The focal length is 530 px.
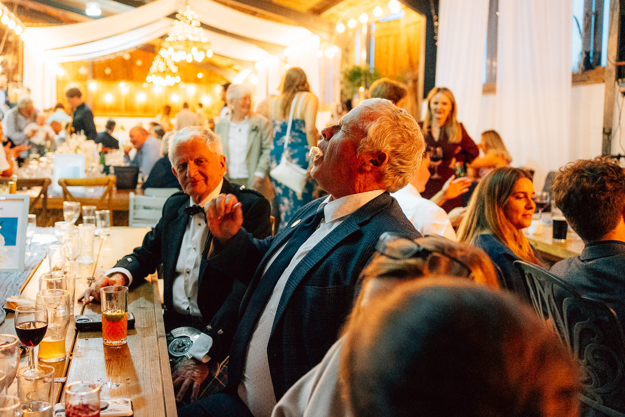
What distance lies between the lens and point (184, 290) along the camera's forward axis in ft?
7.11

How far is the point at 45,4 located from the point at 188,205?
13.3 m

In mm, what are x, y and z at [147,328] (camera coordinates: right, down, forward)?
(-507, 370, 1625)

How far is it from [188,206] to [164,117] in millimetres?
10912

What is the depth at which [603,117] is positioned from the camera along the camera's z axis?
5.28 m

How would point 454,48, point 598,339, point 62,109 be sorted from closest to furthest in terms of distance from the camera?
point 598,339, point 454,48, point 62,109

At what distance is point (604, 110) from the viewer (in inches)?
207

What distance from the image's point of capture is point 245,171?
4855mm

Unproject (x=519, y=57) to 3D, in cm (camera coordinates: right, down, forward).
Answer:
(226, -165, 577)

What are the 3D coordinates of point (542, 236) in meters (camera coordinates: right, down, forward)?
(1.30, 0.16, 2.99)

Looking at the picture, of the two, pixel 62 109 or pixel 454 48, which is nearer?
pixel 454 48

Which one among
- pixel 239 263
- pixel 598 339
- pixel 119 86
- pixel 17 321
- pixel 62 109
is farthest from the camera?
pixel 119 86

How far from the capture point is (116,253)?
2645 millimetres

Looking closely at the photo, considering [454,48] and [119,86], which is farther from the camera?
[119,86]

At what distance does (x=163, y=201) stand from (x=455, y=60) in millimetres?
4432

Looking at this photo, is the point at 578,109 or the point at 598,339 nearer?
the point at 598,339

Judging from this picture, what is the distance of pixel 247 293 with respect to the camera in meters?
1.78

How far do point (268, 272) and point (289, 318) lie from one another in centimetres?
27

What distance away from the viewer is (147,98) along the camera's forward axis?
20.0 metres

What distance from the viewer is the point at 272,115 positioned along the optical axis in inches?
188

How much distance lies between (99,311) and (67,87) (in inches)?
756

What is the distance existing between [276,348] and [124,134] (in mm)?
16529

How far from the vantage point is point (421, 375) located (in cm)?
47
